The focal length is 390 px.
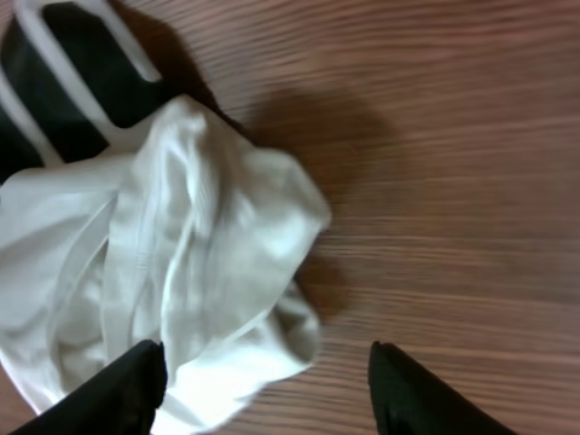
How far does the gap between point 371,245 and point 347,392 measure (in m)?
0.08

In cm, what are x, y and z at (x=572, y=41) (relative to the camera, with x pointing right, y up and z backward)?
(8.7, 5.4, -12.5)

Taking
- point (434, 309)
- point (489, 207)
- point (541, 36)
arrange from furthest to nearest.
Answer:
point (434, 309)
point (489, 207)
point (541, 36)

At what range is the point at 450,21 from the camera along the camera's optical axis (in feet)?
0.44

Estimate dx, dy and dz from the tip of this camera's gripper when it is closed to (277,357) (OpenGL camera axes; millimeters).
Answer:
(0, -26, -74)

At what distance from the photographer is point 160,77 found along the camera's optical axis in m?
0.17

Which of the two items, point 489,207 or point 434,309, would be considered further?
point 434,309

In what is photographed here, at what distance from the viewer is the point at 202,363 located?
171 millimetres

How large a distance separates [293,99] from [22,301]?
0.17 m

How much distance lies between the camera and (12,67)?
0.562 ft

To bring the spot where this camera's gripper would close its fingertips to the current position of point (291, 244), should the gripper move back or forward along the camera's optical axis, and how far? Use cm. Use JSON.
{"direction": "forward", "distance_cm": 5.9}

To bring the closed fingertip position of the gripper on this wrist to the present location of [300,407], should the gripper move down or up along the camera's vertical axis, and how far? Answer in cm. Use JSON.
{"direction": "down", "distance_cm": 7.0}

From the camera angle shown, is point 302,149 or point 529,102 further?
point 302,149

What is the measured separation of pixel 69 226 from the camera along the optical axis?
0.595 feet

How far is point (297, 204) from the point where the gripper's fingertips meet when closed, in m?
0.07

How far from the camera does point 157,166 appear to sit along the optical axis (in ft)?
0.50

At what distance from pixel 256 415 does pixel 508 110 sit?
20.2cm

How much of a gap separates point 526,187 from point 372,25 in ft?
0.26

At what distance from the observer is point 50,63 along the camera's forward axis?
0.17 meters

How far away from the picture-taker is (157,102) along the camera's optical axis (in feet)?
0.57

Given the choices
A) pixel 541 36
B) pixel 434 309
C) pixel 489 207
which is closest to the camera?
pixel 541 36

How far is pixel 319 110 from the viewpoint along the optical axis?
0.16 meters

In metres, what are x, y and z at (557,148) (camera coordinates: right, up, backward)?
(0.090, 0.023, -0.136)

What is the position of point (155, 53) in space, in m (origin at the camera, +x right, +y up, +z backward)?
(-0.061, 0.074, -0.172)

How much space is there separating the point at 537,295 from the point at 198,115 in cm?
14.7

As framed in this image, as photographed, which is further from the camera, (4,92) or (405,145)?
(4,92)

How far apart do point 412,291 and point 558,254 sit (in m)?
0.05
